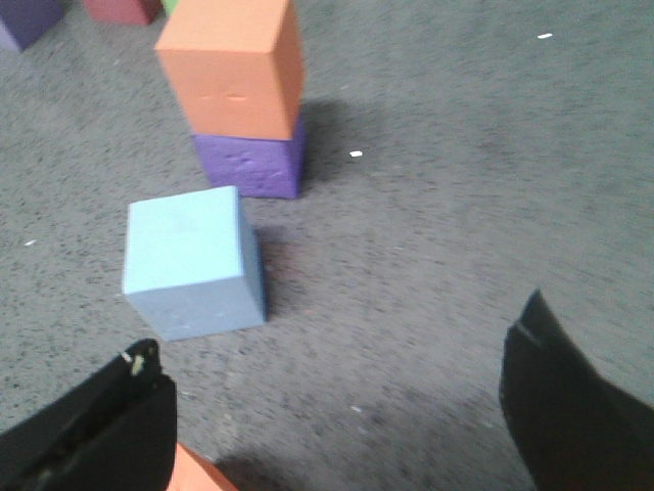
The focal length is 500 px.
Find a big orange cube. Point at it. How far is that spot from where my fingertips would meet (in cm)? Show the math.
Where the fingertips would meet: pixel (336, 371), depth ≈ 11.7 cm
Big orange cube: pixel (230, 55), depth ≈ 25.3 cm
Ahead = object depth - fingertip depth = 25.3 - 11.7 = 13.6 cm
Right of the fingertips ≈ -5.0 cm
Down from the fingertips ≈ -12.1 cm
Total distance = √(ahead² + right² + down²) = √(13.6² + (-5.0)² + (-12.1)²) = 18.9 cm
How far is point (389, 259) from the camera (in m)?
0.319
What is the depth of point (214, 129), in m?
0.299
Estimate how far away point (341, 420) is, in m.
0.266
